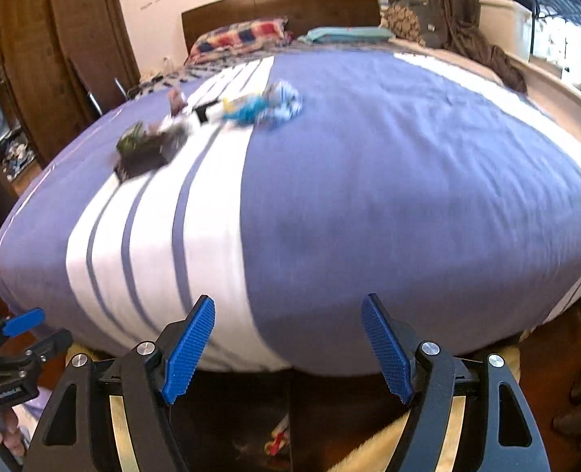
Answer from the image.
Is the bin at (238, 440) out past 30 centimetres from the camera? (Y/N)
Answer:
Y
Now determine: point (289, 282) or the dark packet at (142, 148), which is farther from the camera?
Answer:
the dark packet at (142, 148)
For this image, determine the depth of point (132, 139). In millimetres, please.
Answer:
292 millimetres
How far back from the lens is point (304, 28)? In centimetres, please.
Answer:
133.4 centimetres
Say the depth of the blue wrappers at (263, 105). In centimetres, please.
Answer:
24.6 centimetres
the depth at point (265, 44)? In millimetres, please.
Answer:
1175 millimetres
